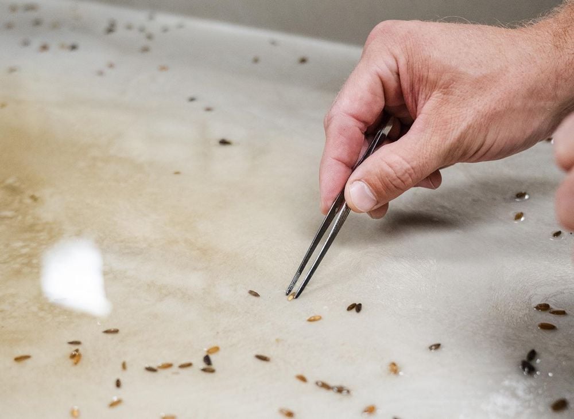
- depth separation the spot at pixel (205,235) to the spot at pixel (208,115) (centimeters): 11.7
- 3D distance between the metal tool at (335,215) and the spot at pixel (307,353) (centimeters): 9.2
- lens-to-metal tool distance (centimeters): 49.1
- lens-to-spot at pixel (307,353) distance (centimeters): 43.1
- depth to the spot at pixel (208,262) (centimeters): 48.2
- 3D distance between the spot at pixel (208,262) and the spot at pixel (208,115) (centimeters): 16.6
